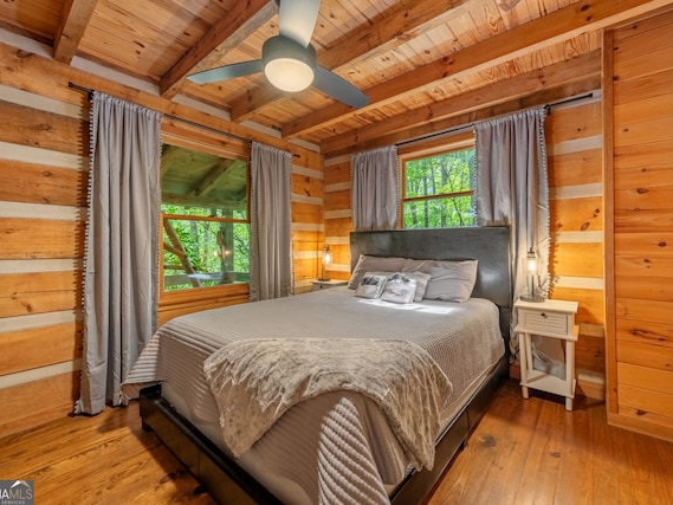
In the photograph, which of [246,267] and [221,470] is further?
[246,267]

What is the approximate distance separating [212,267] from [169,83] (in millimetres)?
1668

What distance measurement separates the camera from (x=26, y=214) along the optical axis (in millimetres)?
2160

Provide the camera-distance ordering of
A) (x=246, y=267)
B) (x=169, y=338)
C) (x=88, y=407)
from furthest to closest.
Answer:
(x=246, y=267)
(x=88, y=407)
(x=169, y=338)

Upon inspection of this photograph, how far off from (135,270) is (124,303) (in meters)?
0.27

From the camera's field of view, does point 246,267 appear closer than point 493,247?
No

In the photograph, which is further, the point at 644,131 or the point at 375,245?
the point at 375,245

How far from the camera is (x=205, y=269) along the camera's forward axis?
3.23 m

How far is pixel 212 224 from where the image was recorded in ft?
10.8

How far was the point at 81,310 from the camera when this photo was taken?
2373mm

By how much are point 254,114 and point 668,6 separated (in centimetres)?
293

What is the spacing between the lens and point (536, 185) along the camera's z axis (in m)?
2.66

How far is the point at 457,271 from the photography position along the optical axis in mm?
2754

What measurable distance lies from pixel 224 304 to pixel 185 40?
2.25 m

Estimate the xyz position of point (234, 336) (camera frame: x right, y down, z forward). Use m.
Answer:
(-0.51, 0.42, 1.63)

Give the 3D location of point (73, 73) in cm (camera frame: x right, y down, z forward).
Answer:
(-189, -129, 233)

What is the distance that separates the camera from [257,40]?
2.22 meters

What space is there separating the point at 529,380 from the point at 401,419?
6.07 feet

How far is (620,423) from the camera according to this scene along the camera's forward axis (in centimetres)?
203

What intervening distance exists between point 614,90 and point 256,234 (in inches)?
121

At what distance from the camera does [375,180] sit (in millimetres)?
3673

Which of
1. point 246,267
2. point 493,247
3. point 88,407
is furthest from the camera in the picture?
point 246,267

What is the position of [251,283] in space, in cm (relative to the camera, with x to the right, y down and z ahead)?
(-89, 32, 339)
